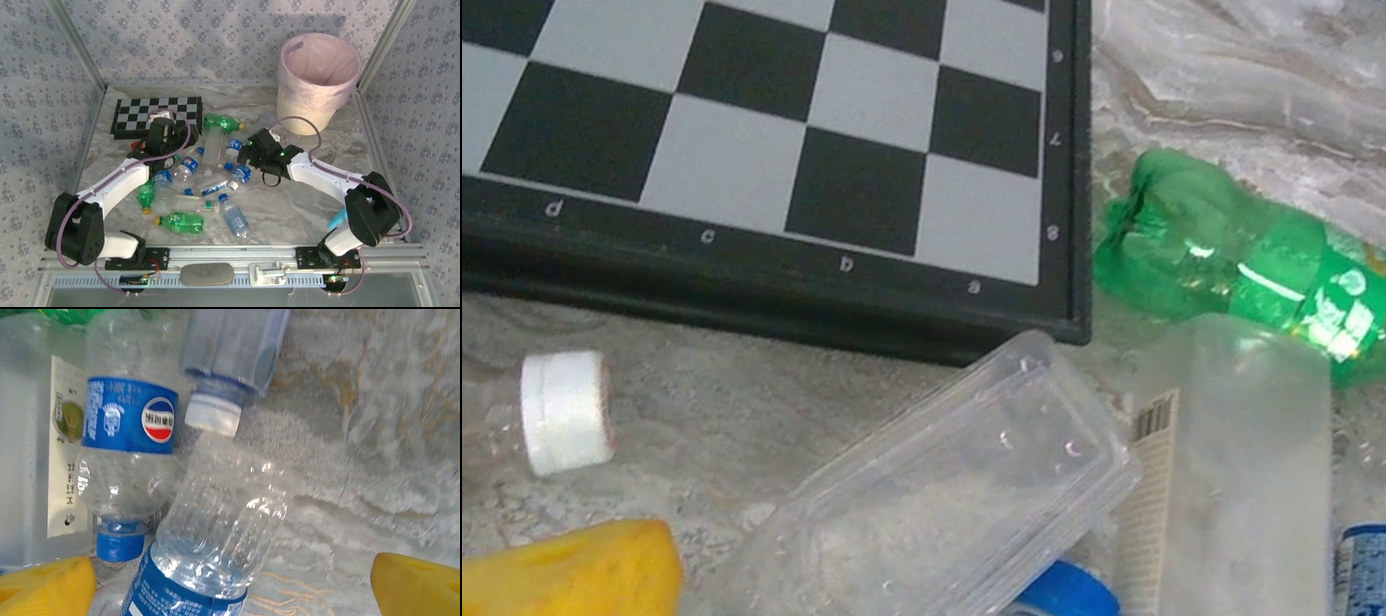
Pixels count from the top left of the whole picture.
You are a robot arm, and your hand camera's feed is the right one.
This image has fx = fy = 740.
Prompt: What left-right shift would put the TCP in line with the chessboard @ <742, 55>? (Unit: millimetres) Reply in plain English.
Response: The lateral shift required before the jaws line up with the chessboard @ <742, 55> is 97 millimetres left.

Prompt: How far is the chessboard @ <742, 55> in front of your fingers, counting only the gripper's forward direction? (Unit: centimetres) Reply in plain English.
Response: The approach depth from the fingertips to the chessboard @ <742, 55> is about 17.6 centimetres.

